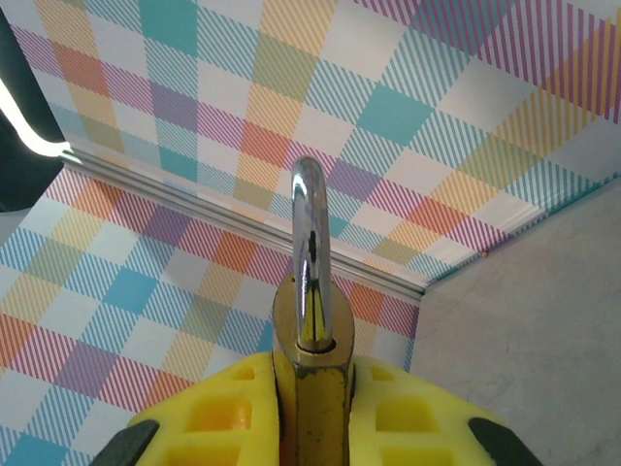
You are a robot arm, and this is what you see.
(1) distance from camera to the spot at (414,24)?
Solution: The z-distance from the camera to the spot at (414,24) is 44.3 centimetres.
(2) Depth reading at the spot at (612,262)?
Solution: The range from the camera to the spot at (612,262) is 46.0 centimetres.
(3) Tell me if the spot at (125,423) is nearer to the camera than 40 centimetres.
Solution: No
